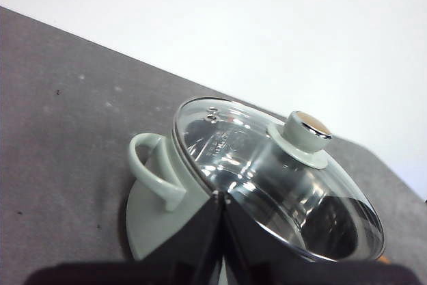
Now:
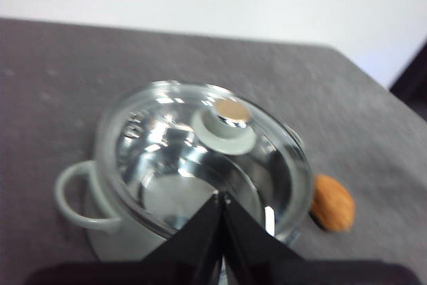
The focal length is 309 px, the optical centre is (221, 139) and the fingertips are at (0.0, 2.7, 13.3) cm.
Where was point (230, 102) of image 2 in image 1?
[310, 117]
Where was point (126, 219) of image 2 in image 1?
[193, 189]
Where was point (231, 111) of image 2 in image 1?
[312, 122]
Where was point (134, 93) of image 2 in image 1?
[209, 99]
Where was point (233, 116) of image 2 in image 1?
[315, 126]
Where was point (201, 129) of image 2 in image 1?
[276, 136]
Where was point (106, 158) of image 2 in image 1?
[180, 131]
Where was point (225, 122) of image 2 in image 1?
[307, 128]
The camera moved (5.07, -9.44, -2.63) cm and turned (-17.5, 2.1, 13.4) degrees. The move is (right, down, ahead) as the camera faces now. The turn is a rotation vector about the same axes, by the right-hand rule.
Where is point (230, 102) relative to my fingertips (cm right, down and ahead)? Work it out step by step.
Same point in image 1: (310, 117)
Lens distortion: small
With the camera's turn undone = (310, 117) rotated by (17.5, -2.1, -13.4) degrees = (285, -3)
Shift in y = -3 − 102 = -105 px
Pixels from centre = -3 − 139 = -142 px
Depth = (focal length × move down − pixels from centre × move ahead) / shift = (309 × (-9.44) − (-142) × (-2.63)) / (-105) = (-2916.96 − 373.46) / (-105) = -3290.42 / (-105) = 31.3 cm
Right of the camera = (x − centre x) × depth / focal length = (230 − 221) × 31.3 / 309 = 0.9 cm
Down from the camera = (y − centre y) × depth / focal length = (102 − 139) × 31.3 / 309 = -3.7 cm
Offset = (right, down, depth) − fingertips = (0.9, -3.7, 31.3) − (0.0, 2.7, 13.3) = (0.9, -6.4, 18.0) cm
Between the fingers? no
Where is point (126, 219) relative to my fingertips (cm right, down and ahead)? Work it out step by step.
Same point in image 1: (193, 189)
Lens distortion: small
With the camera's turn undone = (193, 189) rotated by (17.5, -2.1, -13.4) degrees = (183, 101)
Shift in y = 101 − 219 = -118 px
Pixels from centre = 101 − 139 = -38 px
Depth = (focal length × move down − pixels from centre × move ahead) / shift = (309 × (-9.44) − (-38) × (-2.63)) / (-118) = (-2916.96 − 99.94) / (-118) = -3016.9 / (-118) = 25.6 cm
Right of the camera = (x − centre x) × depth / focal length = (126 − 221) × 25.6 / 309 = -7.9 cm
Down from the camera = (y − centre y) × depth / focal length = (219 − 139) × 25.6 / 309 = 6.6 cm
Offset = (right, down, depth) − fingertips = (-7.9, 6.6, 25.6) − (0.0, 2.7, 13.3) = (-7.9, 3.9, 12.3) cm
Between the fingers? no
